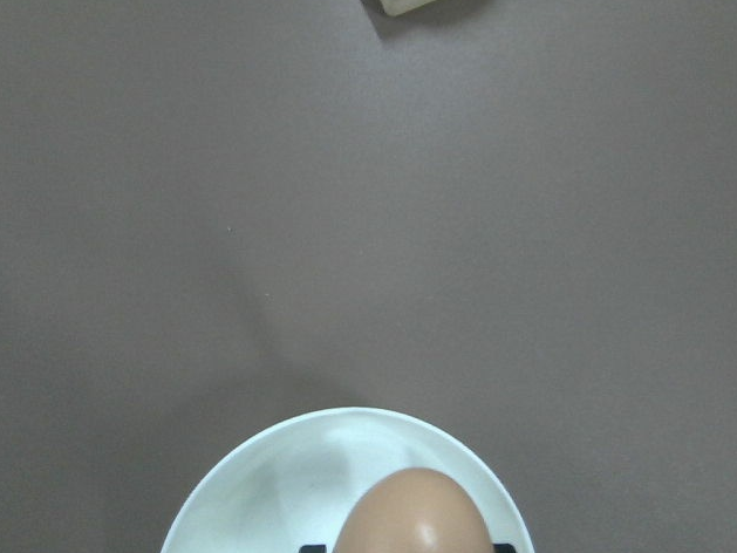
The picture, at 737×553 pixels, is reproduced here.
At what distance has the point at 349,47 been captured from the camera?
0.269 metres

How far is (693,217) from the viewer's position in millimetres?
274

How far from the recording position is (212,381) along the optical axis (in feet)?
0.779

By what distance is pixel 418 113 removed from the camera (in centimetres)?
26.7

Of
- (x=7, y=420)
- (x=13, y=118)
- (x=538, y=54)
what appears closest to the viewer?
(x=7, y=420)

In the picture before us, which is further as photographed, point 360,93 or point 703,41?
point 703,41

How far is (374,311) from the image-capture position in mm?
249

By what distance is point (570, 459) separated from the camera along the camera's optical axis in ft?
0.807

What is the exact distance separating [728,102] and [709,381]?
0.484ft

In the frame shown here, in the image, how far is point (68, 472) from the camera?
0.226 meters

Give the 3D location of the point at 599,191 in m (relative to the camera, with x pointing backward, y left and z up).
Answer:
(-0.271, -0.114, 0.042)

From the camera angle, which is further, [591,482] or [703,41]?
[703,41]

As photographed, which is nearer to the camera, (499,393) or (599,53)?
(499,393)

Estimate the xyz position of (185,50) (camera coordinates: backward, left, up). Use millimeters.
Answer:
(-262, 88, 108)

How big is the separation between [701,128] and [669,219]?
5.5cm

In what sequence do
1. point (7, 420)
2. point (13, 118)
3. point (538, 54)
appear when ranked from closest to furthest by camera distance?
1. point (7, 420)
2. point (13, 118)
3. point (538, 54)

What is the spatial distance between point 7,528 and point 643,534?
27.2 centimetres

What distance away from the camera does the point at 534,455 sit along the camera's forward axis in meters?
0.245

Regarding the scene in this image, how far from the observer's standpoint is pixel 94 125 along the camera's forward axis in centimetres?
25.1

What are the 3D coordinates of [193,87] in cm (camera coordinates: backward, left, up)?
(-25.9, 8.3, 9.0)

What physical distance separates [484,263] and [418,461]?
0.098 metres

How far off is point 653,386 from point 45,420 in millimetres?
271
